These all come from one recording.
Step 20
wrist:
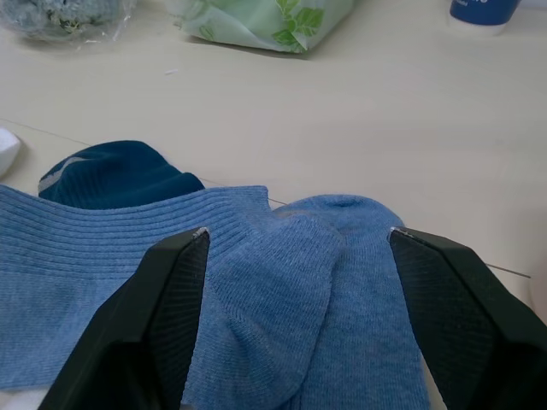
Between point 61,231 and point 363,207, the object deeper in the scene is point 363,207.
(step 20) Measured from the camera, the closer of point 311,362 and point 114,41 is point 311,362.
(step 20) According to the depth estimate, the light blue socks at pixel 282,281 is 130 millimeters from the camera.
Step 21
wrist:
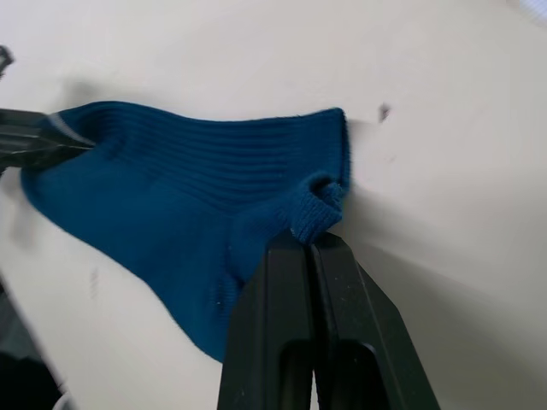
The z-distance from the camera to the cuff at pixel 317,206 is 93 millimeters.
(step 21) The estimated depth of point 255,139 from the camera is 133 millimeters.
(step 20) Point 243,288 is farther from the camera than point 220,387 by 22 millimeters.
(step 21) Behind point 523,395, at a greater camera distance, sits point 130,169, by 97 millimeters.
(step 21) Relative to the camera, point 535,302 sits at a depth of 82 millimeters.
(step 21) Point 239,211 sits 127 millimeters from the camera.
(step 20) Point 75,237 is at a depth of 154 millimeters.
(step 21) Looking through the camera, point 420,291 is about 93 millimeters away.
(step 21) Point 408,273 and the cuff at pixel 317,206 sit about 33 millimeters from each other.
